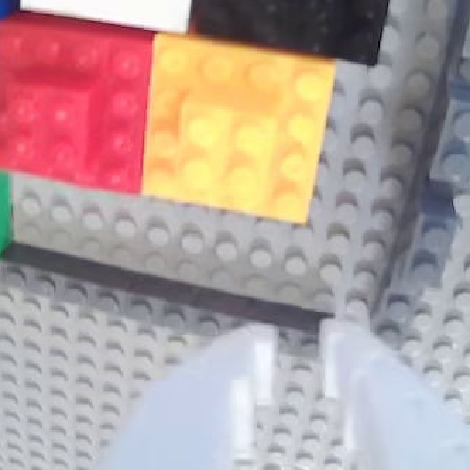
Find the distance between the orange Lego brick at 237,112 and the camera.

About 5.0 in.

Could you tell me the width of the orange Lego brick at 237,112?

Roughly 1.2 in.

